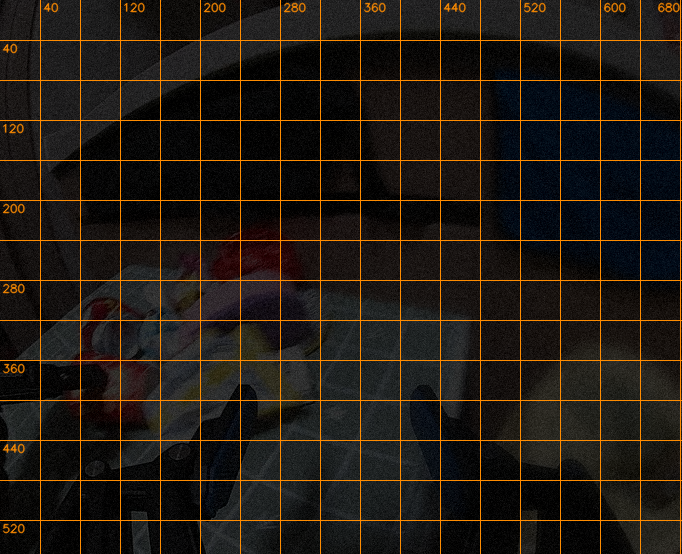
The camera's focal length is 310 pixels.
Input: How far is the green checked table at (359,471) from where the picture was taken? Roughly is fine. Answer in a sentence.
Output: The green checked table at (359,471) is at a depth of 17 cm.
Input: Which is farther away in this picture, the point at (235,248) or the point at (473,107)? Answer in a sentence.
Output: Looking at the point at (235,248) and the point at (473,107), the one further back is the point at (235,248).
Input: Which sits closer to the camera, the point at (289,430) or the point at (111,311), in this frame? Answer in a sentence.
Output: Out of the point at (289,430) and the point at (111,311), closest to the camera is the point at (289,430).
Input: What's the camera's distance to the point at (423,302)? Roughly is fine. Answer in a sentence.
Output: Seen from the camera, the point at (423,302) lies at a depth of 33 cm.
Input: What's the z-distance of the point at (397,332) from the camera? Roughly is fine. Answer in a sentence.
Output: The distance from the camera to the point at (397,332) is 29 cm.
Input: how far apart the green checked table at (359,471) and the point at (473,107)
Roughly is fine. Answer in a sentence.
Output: The straight-line distance between the green checked table at (359,471) and the point at (473,107) is 30 cm.
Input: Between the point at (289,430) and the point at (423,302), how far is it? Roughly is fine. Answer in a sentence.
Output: The straight-line distance between the point at (423,302) and the point at (289,430) is 20 cm.
